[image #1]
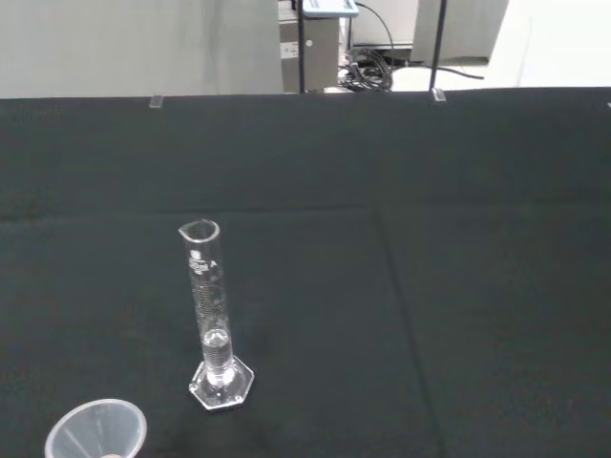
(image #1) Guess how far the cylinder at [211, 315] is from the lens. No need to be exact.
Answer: 20 inches.
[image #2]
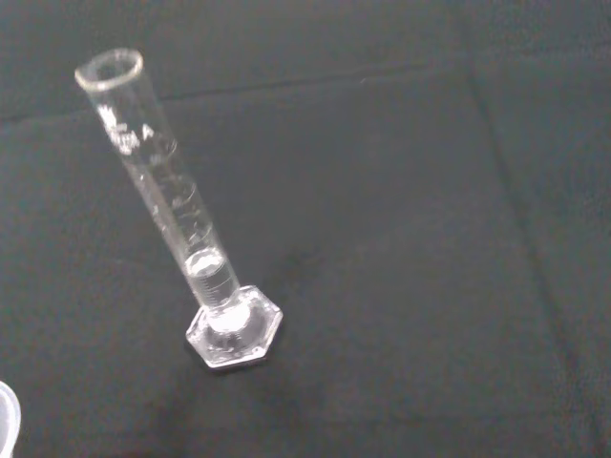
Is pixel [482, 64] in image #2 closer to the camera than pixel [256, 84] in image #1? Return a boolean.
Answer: True
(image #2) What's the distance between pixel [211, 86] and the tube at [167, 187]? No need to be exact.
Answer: 13 inches.
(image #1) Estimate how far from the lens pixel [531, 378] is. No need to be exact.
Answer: 23 inches.
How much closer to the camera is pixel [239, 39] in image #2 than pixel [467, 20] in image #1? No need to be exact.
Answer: 67 inches.
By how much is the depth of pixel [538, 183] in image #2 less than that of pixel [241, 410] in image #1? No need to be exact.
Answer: 5 inches.
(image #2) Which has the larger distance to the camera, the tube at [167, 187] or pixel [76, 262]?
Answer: Pixel [76, 262].
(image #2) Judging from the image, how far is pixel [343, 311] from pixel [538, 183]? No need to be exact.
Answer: 7 inches.
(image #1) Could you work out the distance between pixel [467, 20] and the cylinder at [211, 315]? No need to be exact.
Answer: 85 inches.
